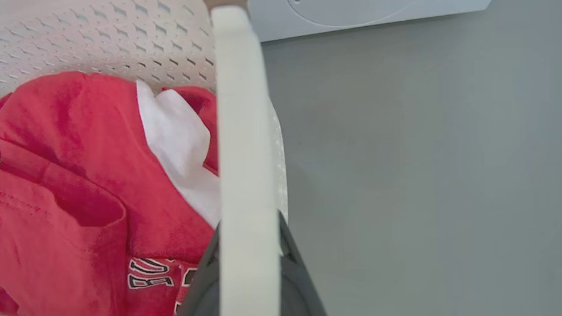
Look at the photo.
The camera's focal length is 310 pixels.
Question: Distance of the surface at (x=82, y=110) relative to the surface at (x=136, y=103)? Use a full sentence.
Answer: Measured in 3D, the distance from the surface at (x=136, y=103) to the surface at (x=82, y=110) is 4.2cm.

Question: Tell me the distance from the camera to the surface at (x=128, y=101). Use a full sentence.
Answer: In camera coordinates, the surface at (x=128, y=101) has a depth of 17.2cm.

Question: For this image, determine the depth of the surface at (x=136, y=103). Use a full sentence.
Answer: The camera is separated from the surface at (x=136, y=103) by 17.2cm.

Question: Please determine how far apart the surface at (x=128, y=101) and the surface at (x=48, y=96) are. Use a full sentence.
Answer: Measured point to point, the surface at (x=128, y=101) and the surface at (x=48, y=96) are 6.0cm apart.

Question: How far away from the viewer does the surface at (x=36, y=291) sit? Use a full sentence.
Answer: The depth at the surface at (x=36, y=291) is 15.4cm.

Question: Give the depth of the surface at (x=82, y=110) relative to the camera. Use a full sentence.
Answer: The surface at (x=82, y=110) appears at a camera distance of 18.2cm.

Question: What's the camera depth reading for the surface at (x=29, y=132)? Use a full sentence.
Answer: Seen from the camera, the surface at (x=29, y=132) lies at a depth of 18.4cm.

